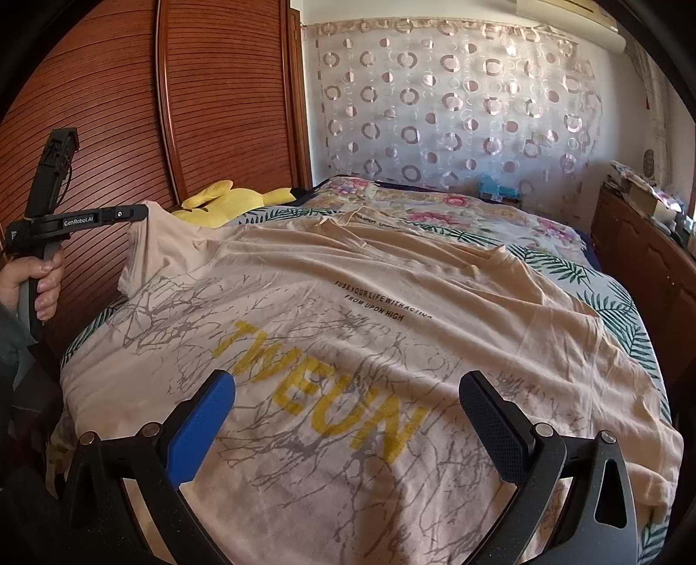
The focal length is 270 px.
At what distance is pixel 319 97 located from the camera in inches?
70.96

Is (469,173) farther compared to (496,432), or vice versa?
(469,173)

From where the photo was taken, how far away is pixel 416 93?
149.3 centimetres

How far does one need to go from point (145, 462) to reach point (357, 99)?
2305 mm

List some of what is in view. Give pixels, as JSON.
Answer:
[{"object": "beige T-shirt", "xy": [357, 313]}, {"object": "wooden slatted wardrobe", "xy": [131, 109]}, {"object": "raised sleeve", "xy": [157, 244]}]

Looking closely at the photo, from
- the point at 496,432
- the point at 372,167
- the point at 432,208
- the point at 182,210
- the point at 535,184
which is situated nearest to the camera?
the point at 496,432

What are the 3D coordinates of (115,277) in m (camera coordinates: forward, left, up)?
(0.634, 0.755, 0.061)

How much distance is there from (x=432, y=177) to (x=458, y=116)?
0.541 metres

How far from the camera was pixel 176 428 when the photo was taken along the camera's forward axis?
6.5 cm

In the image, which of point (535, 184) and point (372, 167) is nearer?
point (535, 184)

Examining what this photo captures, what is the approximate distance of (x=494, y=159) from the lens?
1.551 metres

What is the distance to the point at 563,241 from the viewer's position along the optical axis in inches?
37.47

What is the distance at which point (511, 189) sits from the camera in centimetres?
154.0

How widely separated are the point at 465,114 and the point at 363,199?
43.22 inches

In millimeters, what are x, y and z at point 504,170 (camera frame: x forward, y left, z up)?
(1549, -1137, 915)

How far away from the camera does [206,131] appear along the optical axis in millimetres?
770

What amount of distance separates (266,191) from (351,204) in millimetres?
423

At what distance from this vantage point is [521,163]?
1.453 m
